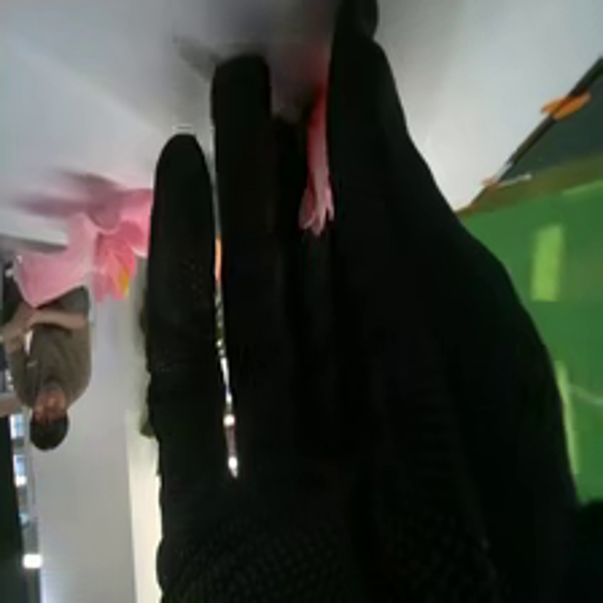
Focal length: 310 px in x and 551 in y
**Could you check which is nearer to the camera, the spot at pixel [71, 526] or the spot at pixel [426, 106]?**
The spot at pixel [426, 106].

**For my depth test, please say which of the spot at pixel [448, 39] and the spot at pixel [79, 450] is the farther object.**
The spot at pixel [79, 450].

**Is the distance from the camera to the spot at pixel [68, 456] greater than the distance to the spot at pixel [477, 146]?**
Yes.

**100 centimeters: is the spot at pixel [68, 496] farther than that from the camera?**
Yes.

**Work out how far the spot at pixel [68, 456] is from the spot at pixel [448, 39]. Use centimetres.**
Roughly 328 centimeters.

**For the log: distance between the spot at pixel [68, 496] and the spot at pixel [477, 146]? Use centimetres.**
Roughly 334 centimeters.

